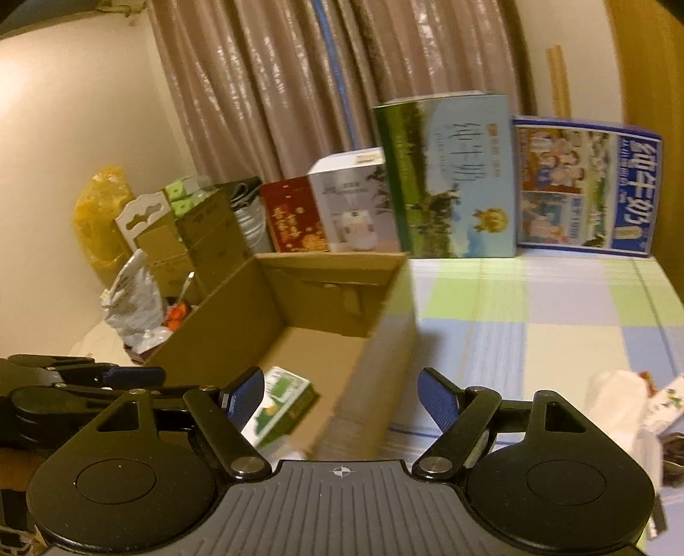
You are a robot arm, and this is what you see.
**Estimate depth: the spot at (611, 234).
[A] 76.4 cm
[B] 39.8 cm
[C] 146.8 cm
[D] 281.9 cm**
[B]

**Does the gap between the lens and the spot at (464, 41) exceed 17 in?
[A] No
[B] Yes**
[B]

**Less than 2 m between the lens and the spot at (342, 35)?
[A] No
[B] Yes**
[B]

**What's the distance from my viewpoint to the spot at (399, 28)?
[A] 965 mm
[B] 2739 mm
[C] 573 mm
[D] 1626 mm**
[A]

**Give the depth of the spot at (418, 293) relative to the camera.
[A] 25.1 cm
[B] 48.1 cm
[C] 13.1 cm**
[B]

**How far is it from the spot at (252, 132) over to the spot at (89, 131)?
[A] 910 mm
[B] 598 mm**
[A]

